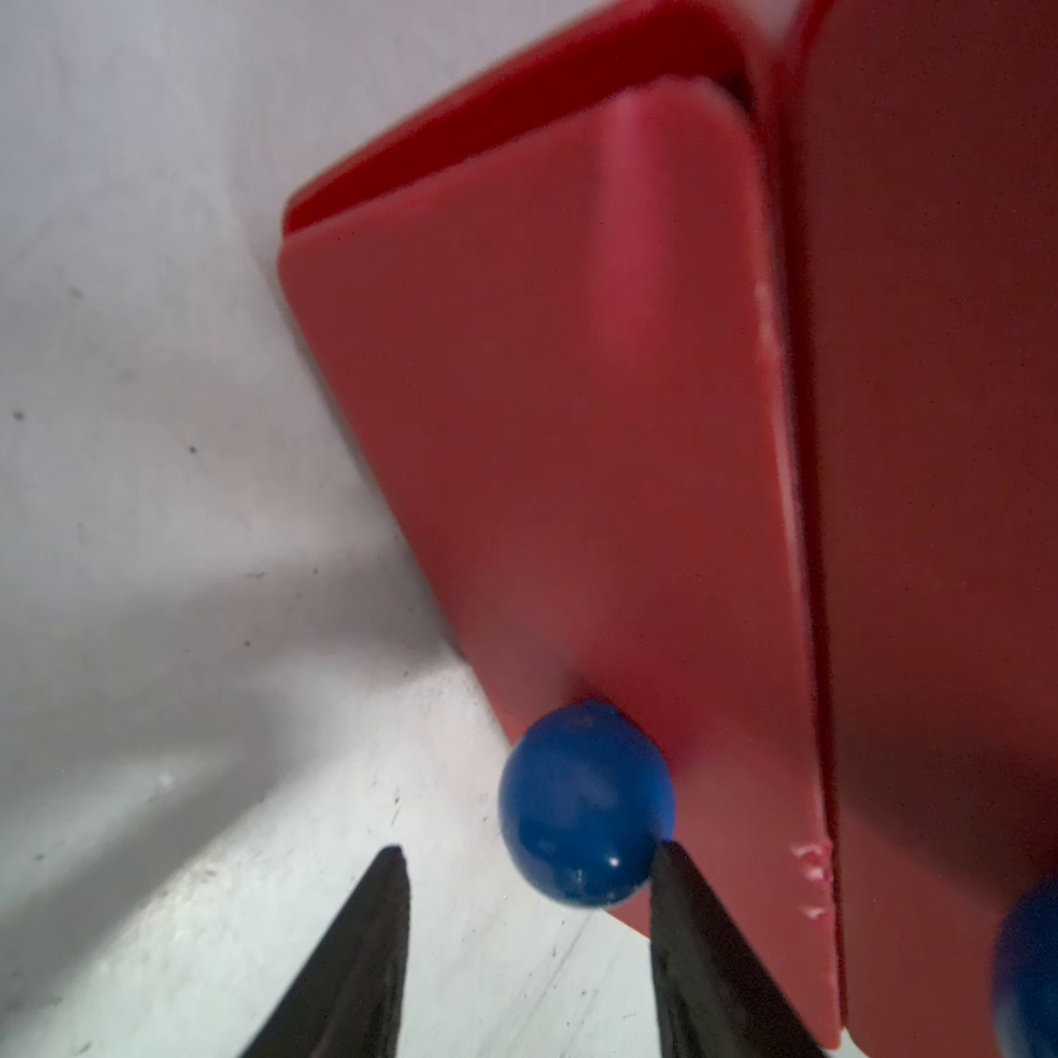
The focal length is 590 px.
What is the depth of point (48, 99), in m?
0.069
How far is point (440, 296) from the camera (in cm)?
7.0
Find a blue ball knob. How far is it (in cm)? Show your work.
Pixel: (584, 780)
Endpoints: (521, 872), (651, 742)
Apparent span = sqrt((651 - 521)^2 + (872 - 742)^2) = 184 px
Actual span: about 2.9 cm
Depth = focal length * actual span / apparent span = 590 * 2.9 / 184 = 9.3 cm
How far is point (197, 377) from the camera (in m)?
0.085
